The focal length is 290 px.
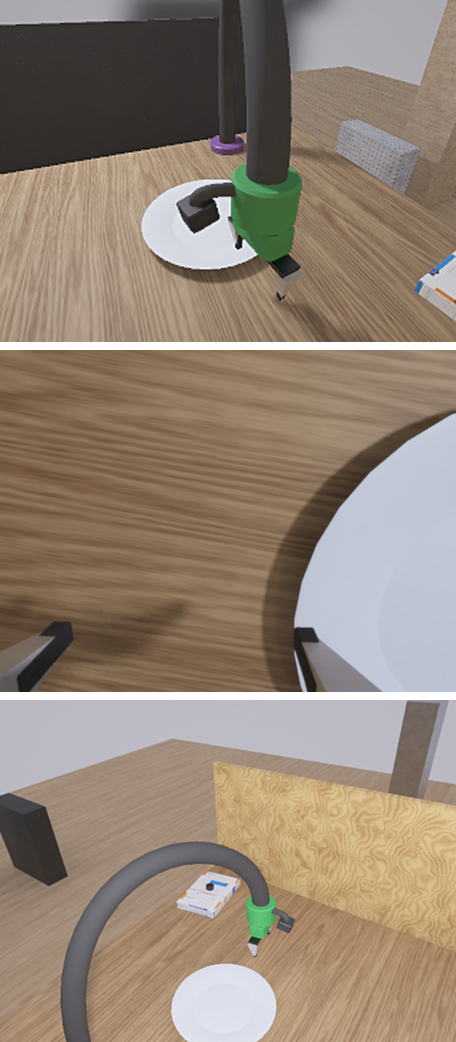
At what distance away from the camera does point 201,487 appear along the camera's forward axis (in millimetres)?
152

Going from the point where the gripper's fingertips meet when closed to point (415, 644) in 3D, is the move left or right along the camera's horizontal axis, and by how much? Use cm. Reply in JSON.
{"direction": "right", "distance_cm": 12.3}

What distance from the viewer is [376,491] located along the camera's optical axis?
134 millimetres

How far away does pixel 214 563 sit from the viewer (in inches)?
6.31

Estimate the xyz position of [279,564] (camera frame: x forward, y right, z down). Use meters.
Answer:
(0.159, 0.028, 0.024)

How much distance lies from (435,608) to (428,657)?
1.20 inches

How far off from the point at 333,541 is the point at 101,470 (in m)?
0.12

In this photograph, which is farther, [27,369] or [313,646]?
[27,369]

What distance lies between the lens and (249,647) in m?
0.17

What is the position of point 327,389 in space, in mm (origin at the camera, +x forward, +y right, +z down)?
(140, 49, -65)

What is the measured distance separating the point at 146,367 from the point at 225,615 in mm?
139

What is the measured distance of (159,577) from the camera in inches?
6.42

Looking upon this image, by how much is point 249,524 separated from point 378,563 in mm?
70

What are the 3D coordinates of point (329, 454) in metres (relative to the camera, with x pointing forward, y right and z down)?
(0.146, 0.052, -0.034)

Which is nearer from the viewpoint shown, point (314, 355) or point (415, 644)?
point (314, 355)

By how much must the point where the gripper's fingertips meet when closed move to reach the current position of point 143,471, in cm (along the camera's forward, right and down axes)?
(4.8, -2.9, -6.6)

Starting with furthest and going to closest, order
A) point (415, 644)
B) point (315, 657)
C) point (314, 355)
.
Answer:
point (415, 644) > point (314, 355) > point (315, 657)

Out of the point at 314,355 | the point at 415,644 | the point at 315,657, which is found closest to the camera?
the point at 315,657

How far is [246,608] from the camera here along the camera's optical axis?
0.543 feet

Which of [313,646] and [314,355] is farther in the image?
[314,355]

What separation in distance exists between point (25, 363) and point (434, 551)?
0.23 metres

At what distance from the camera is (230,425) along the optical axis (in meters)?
0.14

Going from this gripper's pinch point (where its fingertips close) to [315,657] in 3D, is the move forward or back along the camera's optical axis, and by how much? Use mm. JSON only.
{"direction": "back", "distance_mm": 19}

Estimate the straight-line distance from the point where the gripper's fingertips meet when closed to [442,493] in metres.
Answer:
0.14

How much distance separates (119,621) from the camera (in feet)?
0.56

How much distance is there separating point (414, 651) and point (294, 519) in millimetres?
104

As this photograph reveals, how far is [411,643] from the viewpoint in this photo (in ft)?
0.54
